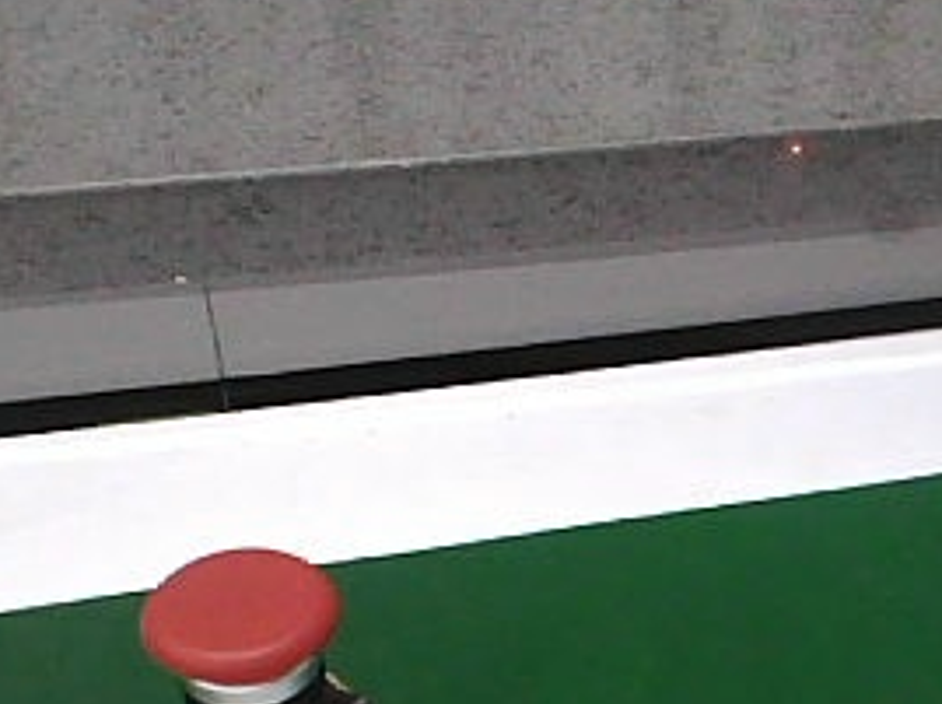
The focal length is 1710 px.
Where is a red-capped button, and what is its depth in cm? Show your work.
Position in the image: (243, 614)
Endpoints: (141, 618), (337, 618)
Size in pixels = 337 - 141 = 196 px
True size ≈ 3.8 cm
Depth = focal length × true size / size in pixels = 1710 × 3.8 / 196 = 33.2 cm
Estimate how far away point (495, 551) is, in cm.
47.3
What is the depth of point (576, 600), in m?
0.460
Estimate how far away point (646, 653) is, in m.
0.446
